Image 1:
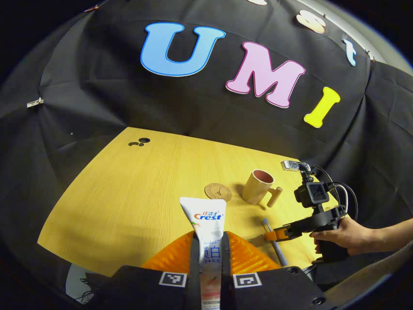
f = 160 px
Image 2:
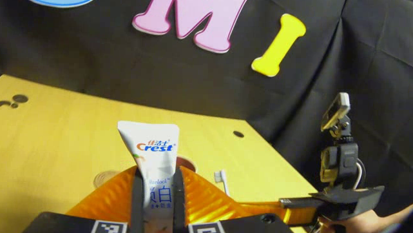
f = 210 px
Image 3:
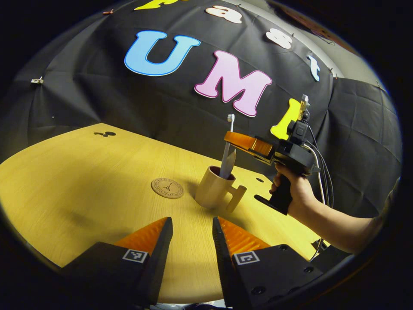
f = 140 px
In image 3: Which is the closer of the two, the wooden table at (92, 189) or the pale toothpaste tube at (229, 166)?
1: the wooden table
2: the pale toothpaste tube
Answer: 1
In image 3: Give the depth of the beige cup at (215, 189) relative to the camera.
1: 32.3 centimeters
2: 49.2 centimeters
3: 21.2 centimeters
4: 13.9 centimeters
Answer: 1
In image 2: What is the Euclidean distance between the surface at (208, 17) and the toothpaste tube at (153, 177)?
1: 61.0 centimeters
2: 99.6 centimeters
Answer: 1
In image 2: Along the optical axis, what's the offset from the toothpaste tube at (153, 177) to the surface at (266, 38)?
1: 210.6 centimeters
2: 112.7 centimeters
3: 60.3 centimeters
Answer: 3
